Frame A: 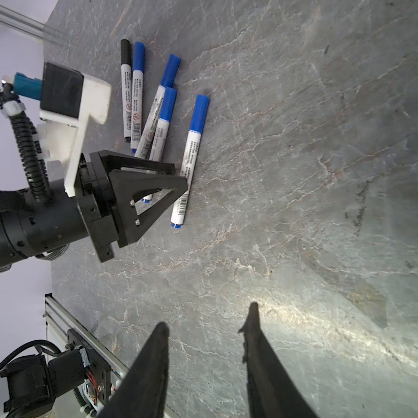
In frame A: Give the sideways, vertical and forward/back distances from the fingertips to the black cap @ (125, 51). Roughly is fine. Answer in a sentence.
To touch the black cap @ (125, 51), the robot must shift its gripper 4 in to the left, 5 in up and 13 in forward.
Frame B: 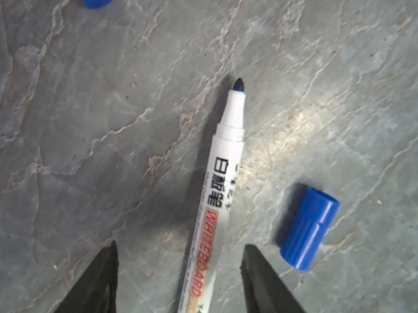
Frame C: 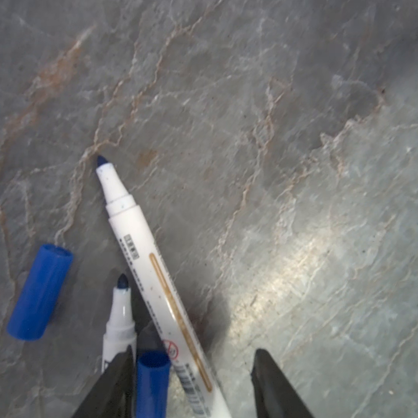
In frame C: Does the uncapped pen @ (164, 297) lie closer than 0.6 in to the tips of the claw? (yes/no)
no
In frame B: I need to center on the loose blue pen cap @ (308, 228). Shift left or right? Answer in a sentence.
The side of the gripper that the loose blue pen cap @ (308, 228) is on is the right.
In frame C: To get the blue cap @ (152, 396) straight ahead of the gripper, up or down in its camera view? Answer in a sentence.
Pointing the TCP at the blue cap @ (152, 396) means moving it in the image down.
